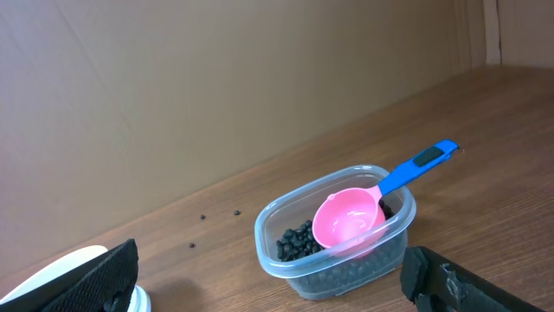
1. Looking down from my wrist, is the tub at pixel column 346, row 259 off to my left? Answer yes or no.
no
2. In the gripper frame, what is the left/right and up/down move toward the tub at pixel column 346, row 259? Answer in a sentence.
The gripper should go 62mm to the right and 111mm down.
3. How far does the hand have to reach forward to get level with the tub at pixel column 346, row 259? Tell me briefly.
Roughly 111mm ahead of the tips.
